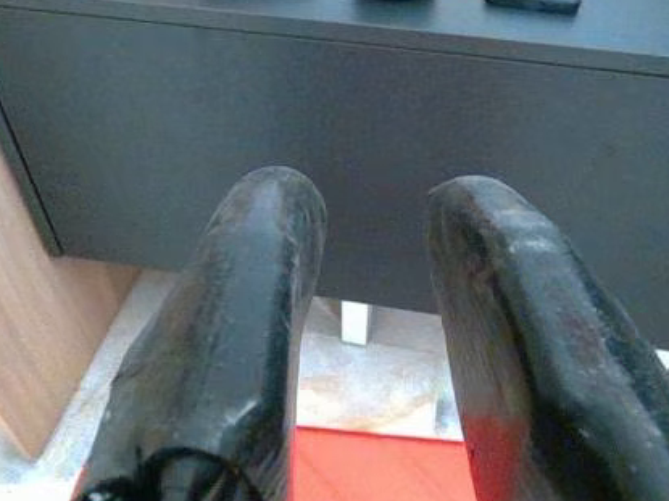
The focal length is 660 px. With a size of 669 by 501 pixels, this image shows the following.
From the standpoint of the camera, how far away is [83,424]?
2.929 feet

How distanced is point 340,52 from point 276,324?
1.532ft

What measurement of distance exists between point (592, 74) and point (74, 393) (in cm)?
73.6

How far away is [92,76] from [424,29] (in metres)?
0.283

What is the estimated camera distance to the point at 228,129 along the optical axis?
570 mm

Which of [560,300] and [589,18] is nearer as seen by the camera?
[560,300]

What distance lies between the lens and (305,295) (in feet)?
0.261

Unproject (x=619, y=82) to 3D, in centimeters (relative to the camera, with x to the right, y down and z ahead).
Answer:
(20.9, -12.3, 47.6)

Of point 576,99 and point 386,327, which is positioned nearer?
point 576,99

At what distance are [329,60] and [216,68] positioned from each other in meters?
0.095

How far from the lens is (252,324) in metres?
0.062

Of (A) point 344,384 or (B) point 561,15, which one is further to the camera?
(A) point 344,384

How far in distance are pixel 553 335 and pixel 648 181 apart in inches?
20.68

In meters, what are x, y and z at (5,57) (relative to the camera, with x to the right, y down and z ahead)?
(-0.282, -0.166, 0.560)

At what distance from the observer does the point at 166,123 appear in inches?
22.74

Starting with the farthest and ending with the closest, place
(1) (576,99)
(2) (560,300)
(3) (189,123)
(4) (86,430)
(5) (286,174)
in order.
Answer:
(4) (86,430) > (3) (189,123) > (1) (576,99) > (5) (286,174) > (2) (560,300)

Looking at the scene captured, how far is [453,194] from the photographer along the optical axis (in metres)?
0.086

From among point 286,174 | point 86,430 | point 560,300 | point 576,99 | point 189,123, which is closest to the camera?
point 560,300

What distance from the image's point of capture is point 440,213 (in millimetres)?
89

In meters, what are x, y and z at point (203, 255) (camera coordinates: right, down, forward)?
(-0.014, 0.001, 0.071)

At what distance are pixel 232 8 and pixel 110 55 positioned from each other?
0.378 ft

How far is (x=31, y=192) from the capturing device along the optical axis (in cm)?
67.5

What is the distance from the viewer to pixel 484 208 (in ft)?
0.255
